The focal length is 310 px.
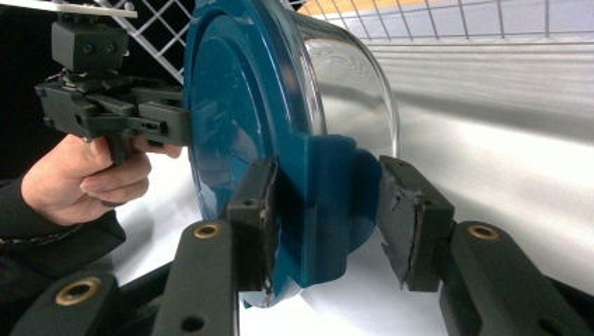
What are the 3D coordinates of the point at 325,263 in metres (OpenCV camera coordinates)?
(0.009, 0.029, 0.093)

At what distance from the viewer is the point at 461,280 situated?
0.062 metres

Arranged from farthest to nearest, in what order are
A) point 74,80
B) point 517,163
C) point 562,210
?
point 74,80 → point 517,163 → point 562,210

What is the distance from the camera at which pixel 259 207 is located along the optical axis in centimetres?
6.7

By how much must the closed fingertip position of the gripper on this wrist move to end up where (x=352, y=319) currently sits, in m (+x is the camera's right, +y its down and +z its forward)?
(0.023, 0.080, 0.060)

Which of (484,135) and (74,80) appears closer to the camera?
(484,135)

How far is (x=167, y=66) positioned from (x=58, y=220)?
19.0 centimetres

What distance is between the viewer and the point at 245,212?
0.066 meters

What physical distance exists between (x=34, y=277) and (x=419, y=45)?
0.448 meters

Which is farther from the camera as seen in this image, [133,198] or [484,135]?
[133,198]

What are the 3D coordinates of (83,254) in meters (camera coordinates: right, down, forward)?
(-0.241, 0.098, 0.342)

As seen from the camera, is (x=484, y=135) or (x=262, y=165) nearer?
(x=262, y=165)

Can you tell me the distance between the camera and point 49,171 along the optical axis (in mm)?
262

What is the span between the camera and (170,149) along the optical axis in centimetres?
26.2

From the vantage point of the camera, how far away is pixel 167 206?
0.373 meters

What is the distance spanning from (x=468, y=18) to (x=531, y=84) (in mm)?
101

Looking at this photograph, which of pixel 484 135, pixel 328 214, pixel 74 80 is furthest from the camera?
pixel 74 80

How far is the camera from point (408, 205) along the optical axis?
0.077 metres

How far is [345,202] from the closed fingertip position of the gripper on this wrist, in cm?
2.3

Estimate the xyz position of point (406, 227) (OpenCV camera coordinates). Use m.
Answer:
(0.028, 0.015, 0.077)

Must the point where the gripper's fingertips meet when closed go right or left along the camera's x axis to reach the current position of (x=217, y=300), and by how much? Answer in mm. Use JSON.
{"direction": "left", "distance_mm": 21}

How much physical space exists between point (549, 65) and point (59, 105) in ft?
1.055

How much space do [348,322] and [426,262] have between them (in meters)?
0.118

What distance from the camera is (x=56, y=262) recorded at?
0.328 metres

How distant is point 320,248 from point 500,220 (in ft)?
0.361

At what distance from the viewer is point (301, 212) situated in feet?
0.280

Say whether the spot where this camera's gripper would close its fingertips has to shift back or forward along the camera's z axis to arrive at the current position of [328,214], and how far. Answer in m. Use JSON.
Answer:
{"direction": "back", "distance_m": 0.024}
